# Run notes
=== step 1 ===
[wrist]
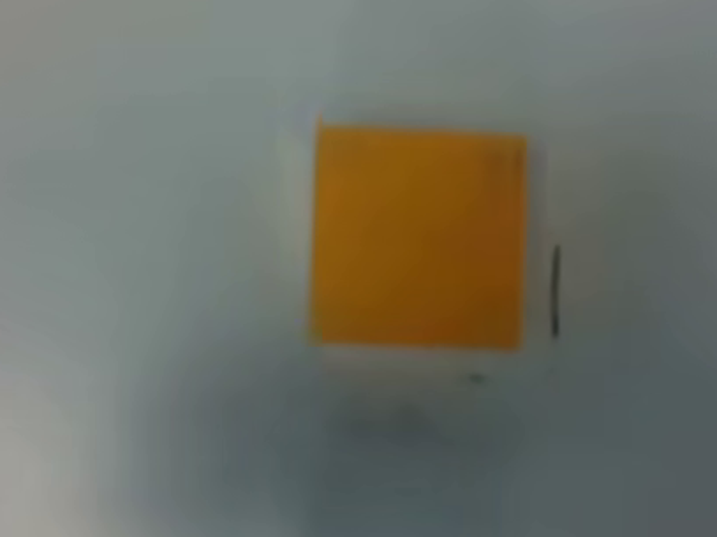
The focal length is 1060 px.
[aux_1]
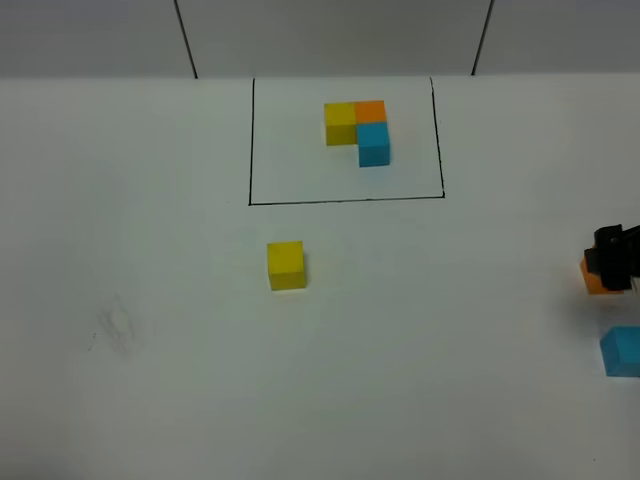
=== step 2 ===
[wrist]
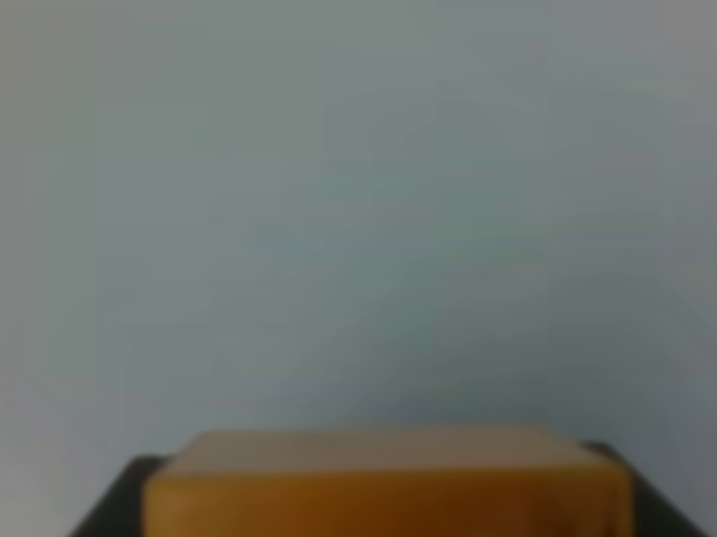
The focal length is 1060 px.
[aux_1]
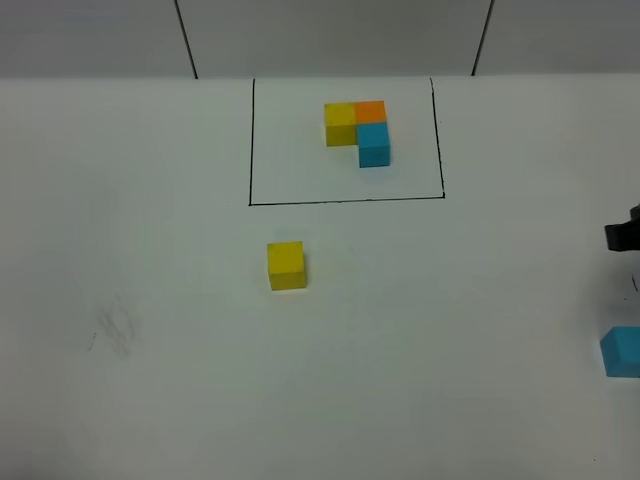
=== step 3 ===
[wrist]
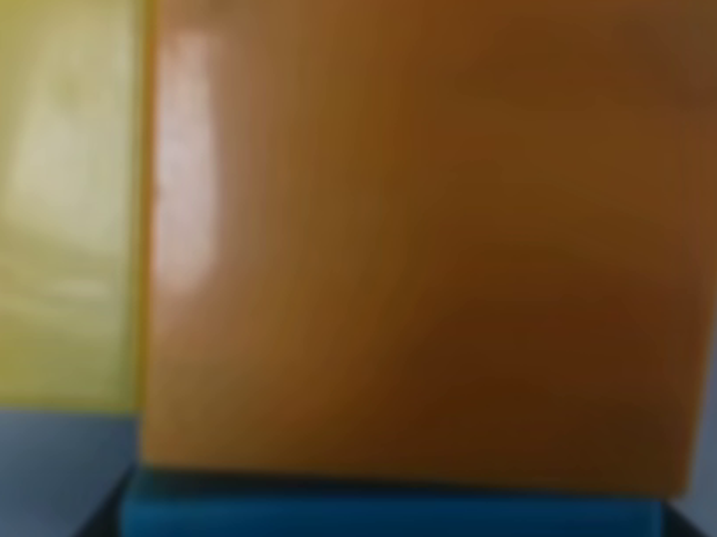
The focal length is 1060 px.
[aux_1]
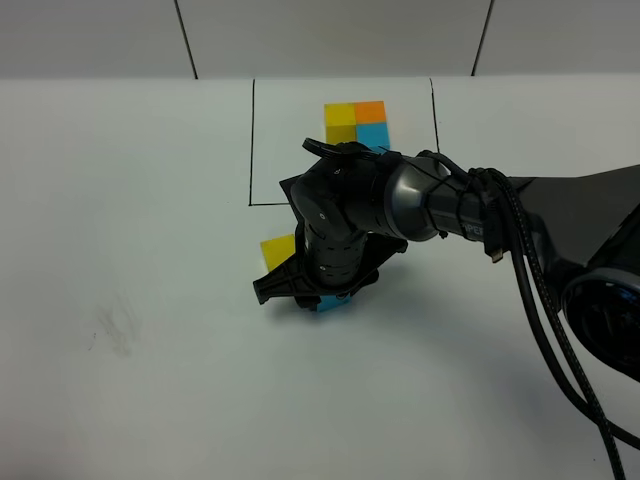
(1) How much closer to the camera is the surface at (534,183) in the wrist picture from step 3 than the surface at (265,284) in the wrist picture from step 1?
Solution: 5.8 in
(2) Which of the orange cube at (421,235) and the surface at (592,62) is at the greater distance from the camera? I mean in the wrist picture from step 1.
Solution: The surface at (592,62)
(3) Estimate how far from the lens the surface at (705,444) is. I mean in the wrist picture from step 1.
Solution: ~9.1 in
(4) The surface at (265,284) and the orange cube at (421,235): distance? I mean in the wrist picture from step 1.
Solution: ~1.9 in
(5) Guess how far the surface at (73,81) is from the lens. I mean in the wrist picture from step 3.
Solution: ~3.1 in
